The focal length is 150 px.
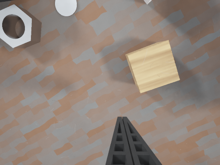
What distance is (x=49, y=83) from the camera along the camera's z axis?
18.6cm

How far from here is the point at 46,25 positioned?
171 millimetres

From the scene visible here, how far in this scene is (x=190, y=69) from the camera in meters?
0.17

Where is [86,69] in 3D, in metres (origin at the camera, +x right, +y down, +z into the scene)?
(-0.029, -0.016, 0.180)

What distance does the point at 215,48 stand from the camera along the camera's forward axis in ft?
0.55

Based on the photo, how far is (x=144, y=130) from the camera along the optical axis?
194mm

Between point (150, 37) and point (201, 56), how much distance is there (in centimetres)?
6.5

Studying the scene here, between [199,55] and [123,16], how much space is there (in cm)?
10.0

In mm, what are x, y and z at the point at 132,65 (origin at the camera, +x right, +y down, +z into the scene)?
(21, -16, 138)

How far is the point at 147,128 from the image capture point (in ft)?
0.63

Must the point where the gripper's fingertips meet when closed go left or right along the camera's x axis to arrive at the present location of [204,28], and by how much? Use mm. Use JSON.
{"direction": "right", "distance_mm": 98}

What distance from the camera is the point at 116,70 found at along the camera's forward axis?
0.586 feet

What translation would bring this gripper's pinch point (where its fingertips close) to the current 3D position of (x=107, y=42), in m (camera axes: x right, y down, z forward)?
(-0.012, -0.079, 0.061)

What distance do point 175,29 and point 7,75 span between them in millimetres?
214

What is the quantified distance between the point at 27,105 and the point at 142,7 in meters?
0.19

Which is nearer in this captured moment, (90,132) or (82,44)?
(82,44)

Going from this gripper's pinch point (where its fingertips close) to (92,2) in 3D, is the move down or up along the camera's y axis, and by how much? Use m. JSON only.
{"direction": "up", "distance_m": 0.122}

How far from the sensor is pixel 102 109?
190mm

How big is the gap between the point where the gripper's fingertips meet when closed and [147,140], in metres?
0.10

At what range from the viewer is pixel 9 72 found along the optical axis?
18.6 centimetres

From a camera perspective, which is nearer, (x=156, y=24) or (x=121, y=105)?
(x=156, y=24)

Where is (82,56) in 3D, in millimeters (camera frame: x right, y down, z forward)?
(-33, -32, 177)

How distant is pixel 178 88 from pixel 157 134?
0.07 m

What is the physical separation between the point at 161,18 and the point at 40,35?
0.468ft

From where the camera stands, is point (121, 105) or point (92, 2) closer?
point (92, 2)
